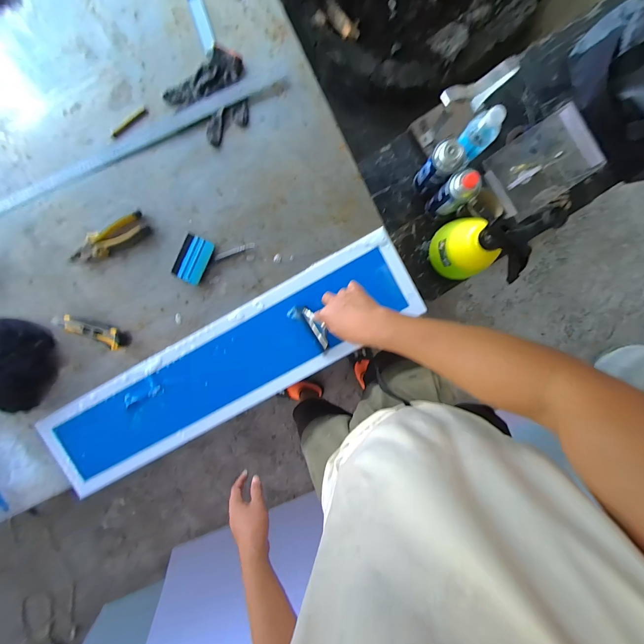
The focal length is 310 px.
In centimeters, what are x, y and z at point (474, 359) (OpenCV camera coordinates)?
(18.2, 4.5, 36.9)

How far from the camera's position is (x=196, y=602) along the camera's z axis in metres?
1.377

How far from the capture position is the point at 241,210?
65.9 centimetres

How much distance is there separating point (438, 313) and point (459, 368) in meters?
1.095

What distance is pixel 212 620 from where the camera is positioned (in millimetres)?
1398

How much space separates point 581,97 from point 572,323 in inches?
38.29

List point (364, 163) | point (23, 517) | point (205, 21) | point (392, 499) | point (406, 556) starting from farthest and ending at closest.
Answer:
point (23, 517)
point (364, 163)
point (205, 21)
point (392, 499)
point (406, 556)

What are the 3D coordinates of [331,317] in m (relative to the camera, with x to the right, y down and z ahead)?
(0.016, -0.008, 0.501)

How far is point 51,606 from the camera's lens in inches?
55.95

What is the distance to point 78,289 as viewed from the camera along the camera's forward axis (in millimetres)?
680

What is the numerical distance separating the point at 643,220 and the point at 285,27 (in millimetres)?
1632

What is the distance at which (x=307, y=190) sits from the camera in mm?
647

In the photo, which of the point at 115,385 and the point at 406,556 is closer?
the point at 406,556

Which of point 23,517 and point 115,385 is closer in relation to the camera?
point 115,385

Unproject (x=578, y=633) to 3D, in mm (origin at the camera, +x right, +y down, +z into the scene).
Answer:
(139, 168, 167)

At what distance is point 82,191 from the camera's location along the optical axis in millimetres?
669

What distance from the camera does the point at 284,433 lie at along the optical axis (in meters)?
1.461

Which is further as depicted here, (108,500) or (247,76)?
(108,500)

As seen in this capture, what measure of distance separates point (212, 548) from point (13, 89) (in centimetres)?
176.5

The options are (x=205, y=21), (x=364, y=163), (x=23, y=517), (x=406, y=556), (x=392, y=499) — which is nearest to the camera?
(x=406, y=556)

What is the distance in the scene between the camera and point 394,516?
0.330 m

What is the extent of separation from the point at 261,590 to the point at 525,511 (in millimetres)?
445

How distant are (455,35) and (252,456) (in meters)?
1.938
